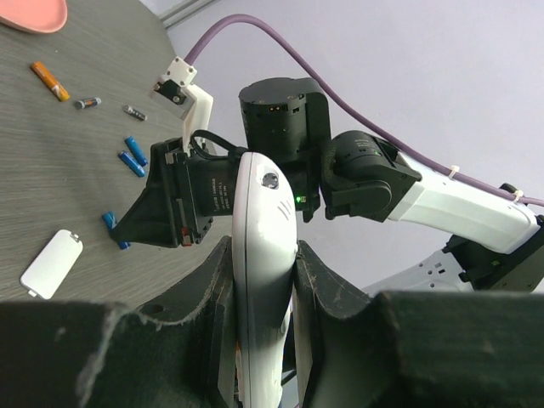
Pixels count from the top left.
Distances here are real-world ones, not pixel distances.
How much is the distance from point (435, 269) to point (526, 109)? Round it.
Approximately 0.50 meters.

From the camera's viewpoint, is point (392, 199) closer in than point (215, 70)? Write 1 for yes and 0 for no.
1

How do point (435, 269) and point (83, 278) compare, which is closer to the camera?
Point (83, 278).

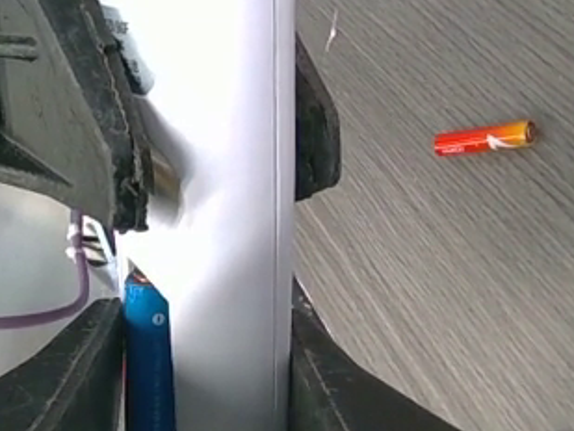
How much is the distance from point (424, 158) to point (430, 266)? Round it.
Approximately 0.05 meters.

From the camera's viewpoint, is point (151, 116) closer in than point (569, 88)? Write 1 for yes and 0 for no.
1

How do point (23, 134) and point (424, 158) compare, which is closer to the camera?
Point (23, 134).

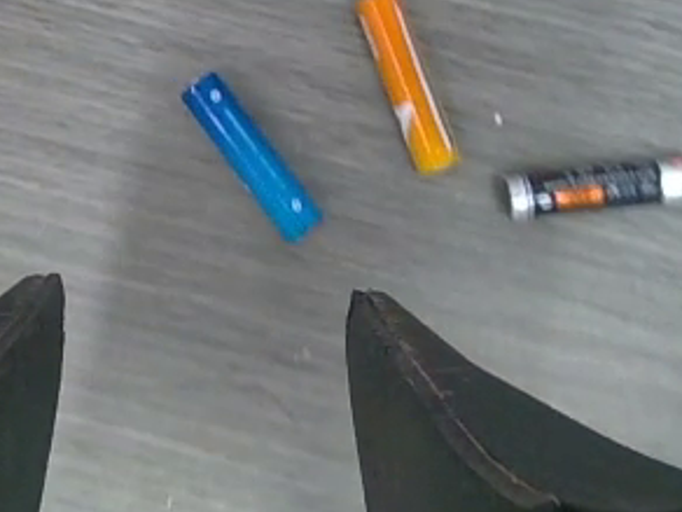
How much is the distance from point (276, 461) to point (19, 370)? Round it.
Approximately 0.11 meters.

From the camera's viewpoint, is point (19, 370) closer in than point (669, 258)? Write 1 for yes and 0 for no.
1

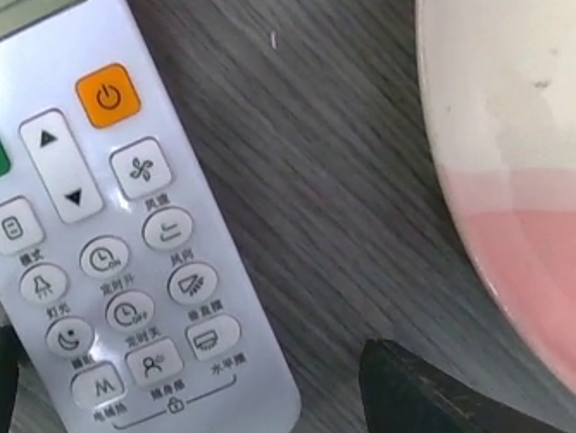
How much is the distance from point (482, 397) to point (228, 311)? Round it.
Approximately 0.05 meters.

